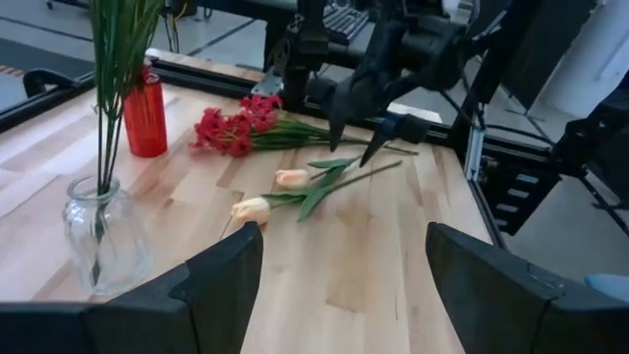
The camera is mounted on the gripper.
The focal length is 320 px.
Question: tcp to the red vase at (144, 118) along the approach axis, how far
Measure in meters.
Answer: 0.347 meters more.

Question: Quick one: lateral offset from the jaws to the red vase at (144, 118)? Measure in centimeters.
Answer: About 25.2 centimeters to the left, I think.

